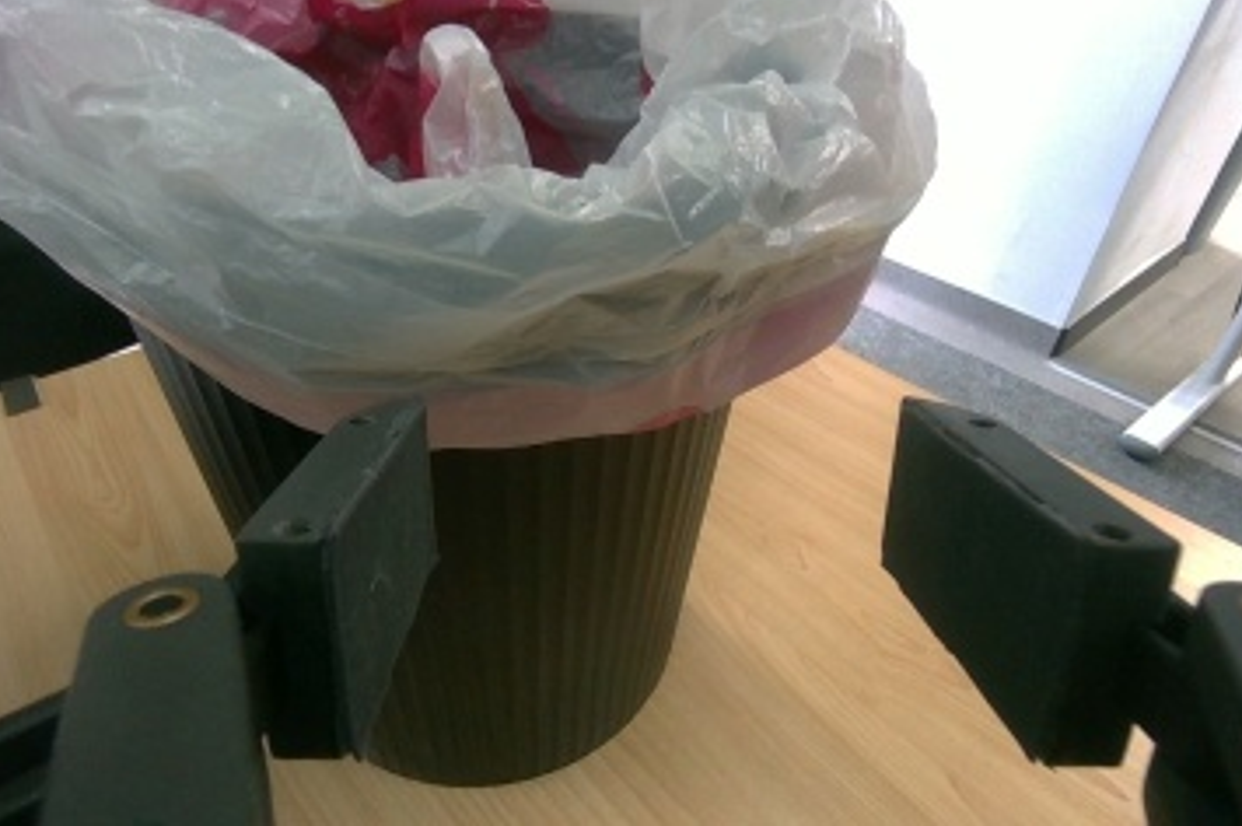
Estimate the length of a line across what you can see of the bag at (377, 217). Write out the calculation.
Physical size ≈ 21.8 cm
Edge pixels: (1, 217), (900, 217)
Apparent size = 900 - 1 = 899 px
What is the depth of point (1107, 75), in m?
1.44
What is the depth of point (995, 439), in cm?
8.9
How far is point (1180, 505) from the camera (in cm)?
134.3
